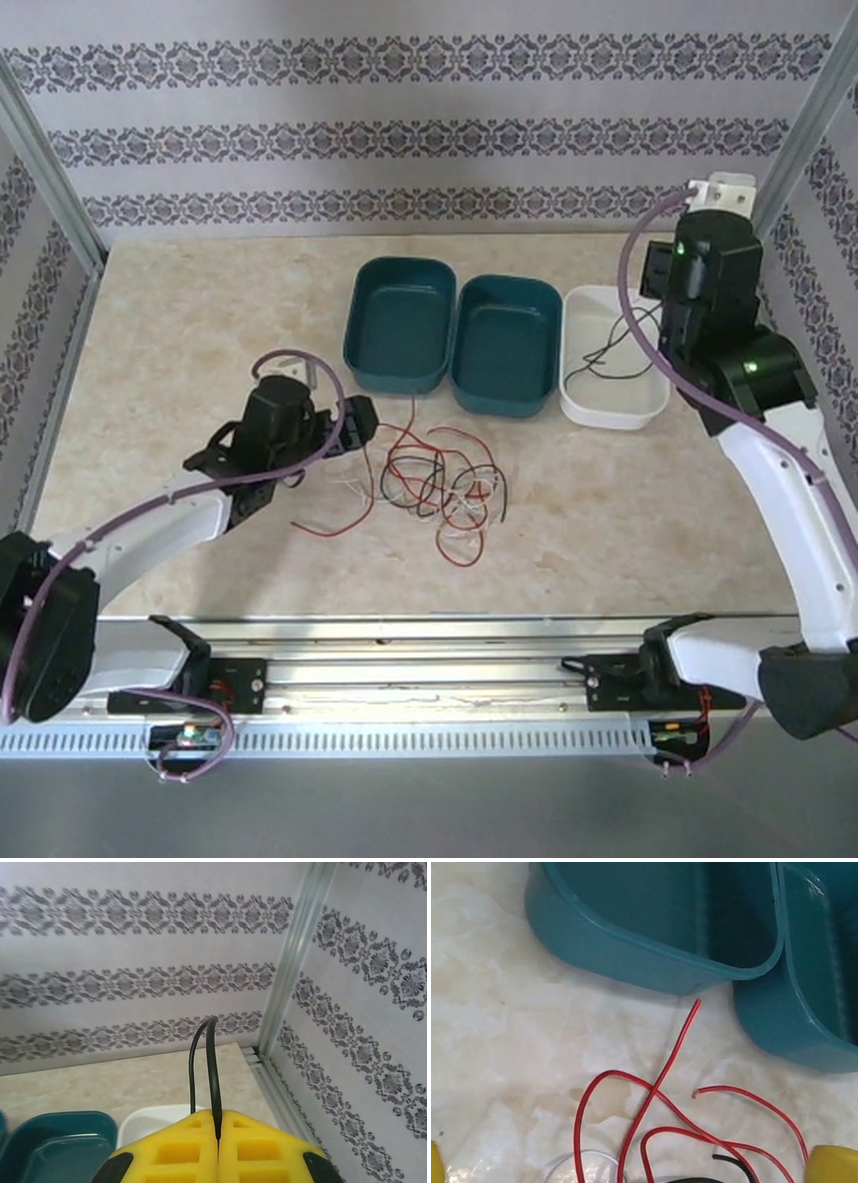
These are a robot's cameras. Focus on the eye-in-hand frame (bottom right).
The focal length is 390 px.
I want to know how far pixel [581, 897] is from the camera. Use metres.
Approximately 0.259 metres.

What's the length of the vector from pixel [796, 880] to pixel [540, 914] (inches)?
Approximately 12.1 inches.

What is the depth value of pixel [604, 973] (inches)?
Approximately 9.4 inches.

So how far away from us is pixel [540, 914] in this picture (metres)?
Approximately 0.204 metres.

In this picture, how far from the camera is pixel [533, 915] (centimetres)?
Approximately 21.4 centimetres.

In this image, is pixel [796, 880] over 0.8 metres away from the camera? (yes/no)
No.

